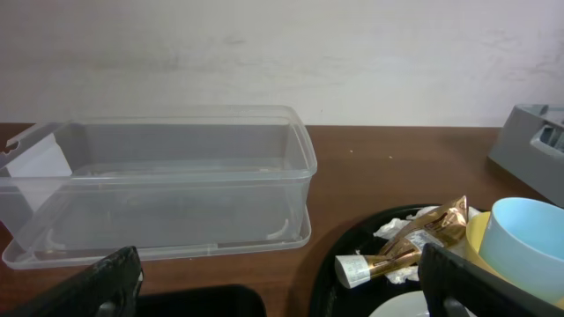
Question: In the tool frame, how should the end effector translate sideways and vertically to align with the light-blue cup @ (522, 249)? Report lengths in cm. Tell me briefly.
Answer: Move 18.8 cm right and 8.8 cm down.

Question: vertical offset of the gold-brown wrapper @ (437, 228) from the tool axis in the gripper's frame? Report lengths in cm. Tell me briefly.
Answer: It's 12.5 cm down in the gripper's frame.

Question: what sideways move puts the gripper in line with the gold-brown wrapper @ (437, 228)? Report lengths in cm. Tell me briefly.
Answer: It's 16.4 cm right.

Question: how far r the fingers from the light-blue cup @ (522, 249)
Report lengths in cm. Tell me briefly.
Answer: I'd put it at 22.9 cm.

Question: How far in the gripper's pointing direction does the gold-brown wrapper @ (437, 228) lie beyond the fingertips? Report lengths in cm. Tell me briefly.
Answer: 16.7 cm.

